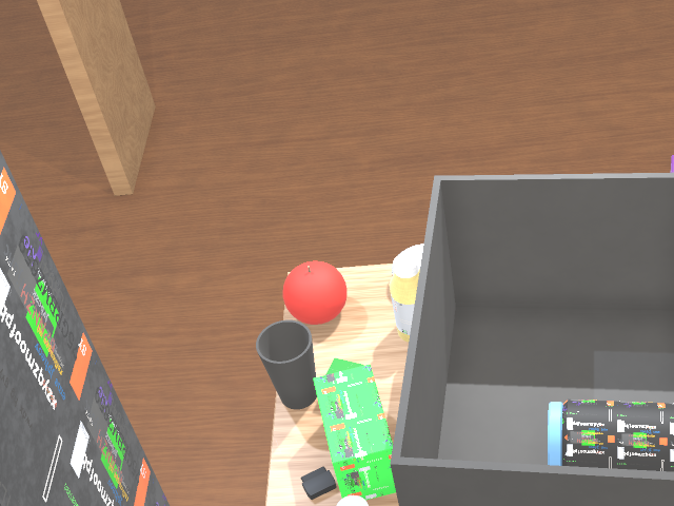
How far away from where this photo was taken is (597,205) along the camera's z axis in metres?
1.244

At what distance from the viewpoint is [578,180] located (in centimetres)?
122.3

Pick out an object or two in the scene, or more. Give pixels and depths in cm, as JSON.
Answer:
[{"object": "cup", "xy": [294, 371], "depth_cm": 126.8}, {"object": "plug", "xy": [318, 483], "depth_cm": 123.6}, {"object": "box", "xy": [356, 432], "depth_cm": 118.7}, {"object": "jar", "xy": [616, 434], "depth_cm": 113.8}]

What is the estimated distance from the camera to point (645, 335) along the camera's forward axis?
1.324 m

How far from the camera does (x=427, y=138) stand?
270.6cm

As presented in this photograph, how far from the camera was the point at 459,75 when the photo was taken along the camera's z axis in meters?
2.873

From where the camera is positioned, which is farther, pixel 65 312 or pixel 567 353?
pixel 65 312

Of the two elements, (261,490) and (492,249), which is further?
(261,490)

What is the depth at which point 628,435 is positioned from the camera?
1.135m

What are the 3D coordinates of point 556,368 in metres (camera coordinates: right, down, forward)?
(0.264, 0.139, 1.309)

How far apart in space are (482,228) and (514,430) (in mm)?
241

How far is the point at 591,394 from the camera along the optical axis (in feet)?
4.181

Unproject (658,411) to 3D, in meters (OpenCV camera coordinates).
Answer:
(0.338, 0.167, 1.146)

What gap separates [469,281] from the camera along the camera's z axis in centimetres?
136.9

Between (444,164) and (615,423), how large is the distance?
153.2 centimetres

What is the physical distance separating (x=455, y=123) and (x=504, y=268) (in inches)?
56.46

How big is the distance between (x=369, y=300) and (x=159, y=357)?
0.989 metres

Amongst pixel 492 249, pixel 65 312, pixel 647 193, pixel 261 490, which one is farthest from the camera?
pixel 261 490
